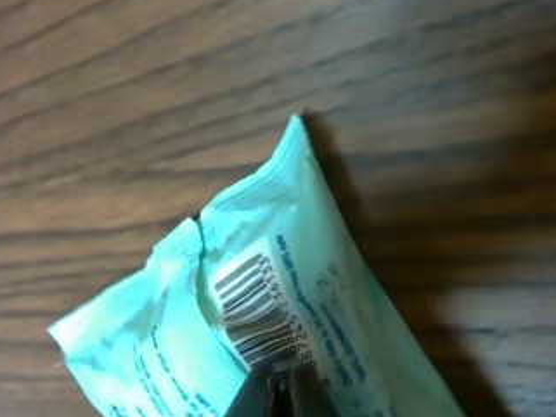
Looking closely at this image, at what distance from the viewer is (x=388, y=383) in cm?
10.2

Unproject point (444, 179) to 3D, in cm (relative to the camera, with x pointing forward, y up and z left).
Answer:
(10.2, 0.5, -3.0)

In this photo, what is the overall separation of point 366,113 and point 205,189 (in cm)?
3.8

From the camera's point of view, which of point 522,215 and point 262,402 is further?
point 522,215

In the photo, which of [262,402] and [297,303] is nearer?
[262,402]

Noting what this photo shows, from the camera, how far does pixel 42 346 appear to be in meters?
0.151

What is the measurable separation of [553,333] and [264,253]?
0.181 feet

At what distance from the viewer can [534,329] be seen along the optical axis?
0.104 metres

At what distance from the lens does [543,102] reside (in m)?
0.093

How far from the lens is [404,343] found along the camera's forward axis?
11.0cm

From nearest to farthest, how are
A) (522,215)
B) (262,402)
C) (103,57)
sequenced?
(262,402) → (522,215) → (103,57)

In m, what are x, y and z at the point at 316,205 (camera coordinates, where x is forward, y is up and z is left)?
(0.102, 0.001, -0.007)

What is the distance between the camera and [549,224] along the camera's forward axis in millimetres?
98

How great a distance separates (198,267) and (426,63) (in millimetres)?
58

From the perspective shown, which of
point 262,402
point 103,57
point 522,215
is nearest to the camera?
point 262,402

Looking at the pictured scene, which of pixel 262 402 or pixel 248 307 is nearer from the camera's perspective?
pixel 262 402

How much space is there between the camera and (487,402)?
11.2cm

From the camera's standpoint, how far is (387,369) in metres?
0.104

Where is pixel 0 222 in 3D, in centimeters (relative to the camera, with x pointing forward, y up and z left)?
(14.3, -0.3, 7.1)

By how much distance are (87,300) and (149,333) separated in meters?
0.031

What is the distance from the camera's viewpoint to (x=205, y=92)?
0.113 meters

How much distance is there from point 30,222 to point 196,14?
0.226 ft

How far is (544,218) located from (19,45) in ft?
0.379
